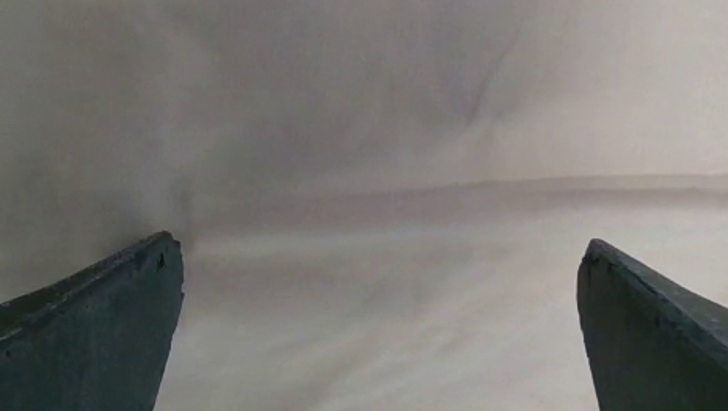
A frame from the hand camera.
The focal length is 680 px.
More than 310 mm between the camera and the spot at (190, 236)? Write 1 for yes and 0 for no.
0
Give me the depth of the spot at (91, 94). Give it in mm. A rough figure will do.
137 mm
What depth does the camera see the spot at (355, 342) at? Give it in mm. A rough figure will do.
200 mm
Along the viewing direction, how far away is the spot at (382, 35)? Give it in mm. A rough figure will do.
155 mm
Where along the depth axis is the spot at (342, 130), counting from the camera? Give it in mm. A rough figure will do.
163 mm
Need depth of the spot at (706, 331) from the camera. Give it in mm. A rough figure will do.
90 mm
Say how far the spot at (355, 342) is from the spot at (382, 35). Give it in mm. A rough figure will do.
92 mm
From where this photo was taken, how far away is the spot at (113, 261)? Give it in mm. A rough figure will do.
126 mm
